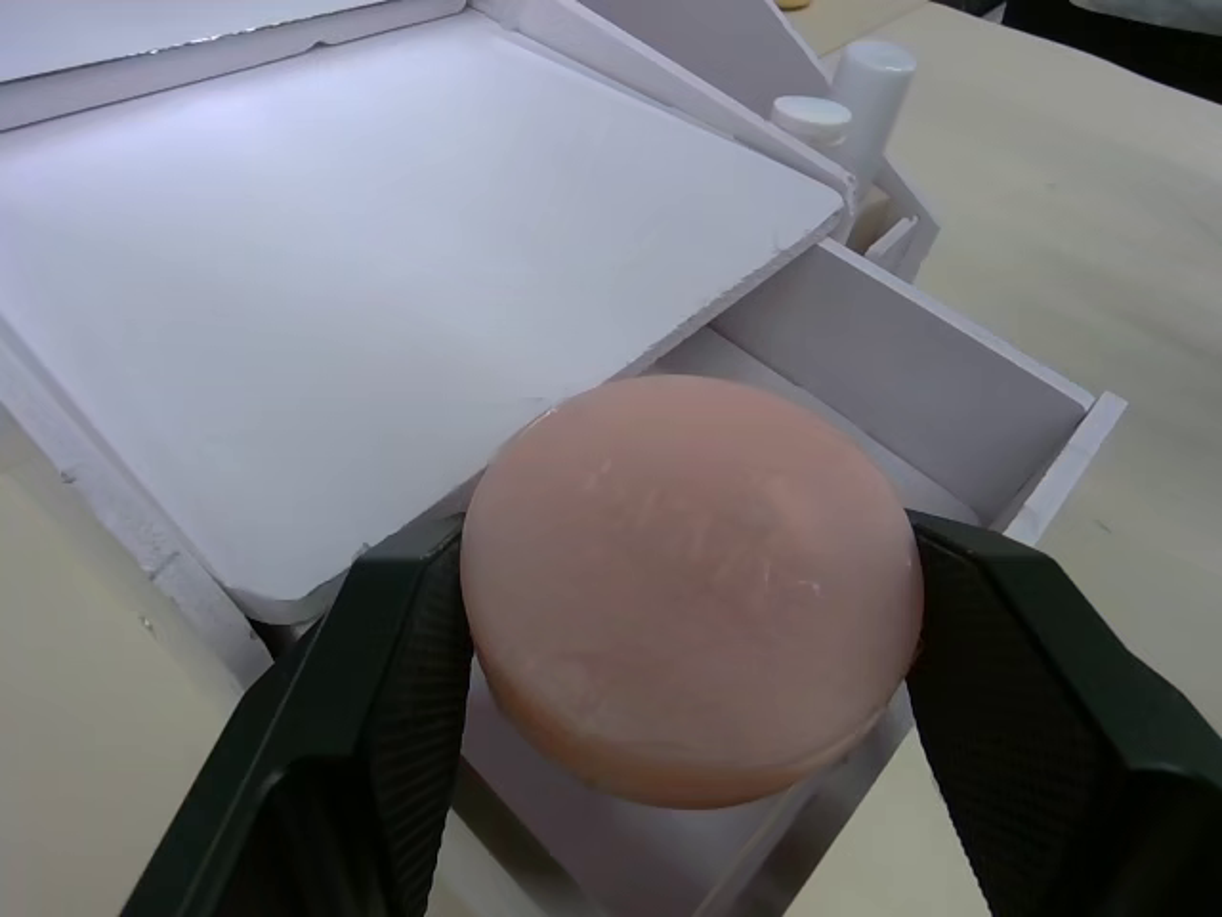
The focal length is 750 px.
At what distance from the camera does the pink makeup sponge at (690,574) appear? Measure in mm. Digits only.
85
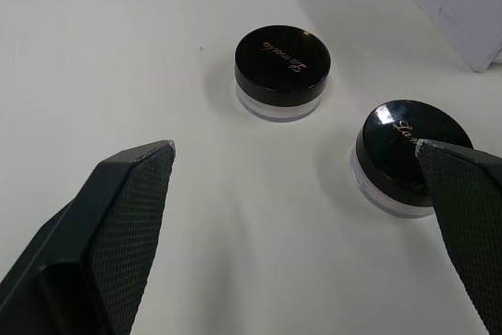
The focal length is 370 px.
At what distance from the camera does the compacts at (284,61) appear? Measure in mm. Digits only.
197
